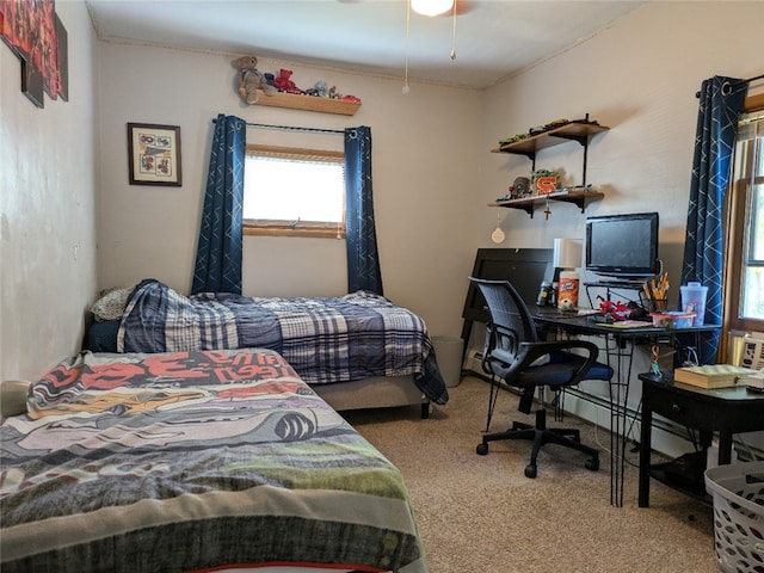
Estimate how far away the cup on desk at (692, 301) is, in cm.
240.8
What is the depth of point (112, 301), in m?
2.885
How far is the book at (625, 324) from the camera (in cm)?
235.2
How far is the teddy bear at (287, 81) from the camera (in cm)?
396.3
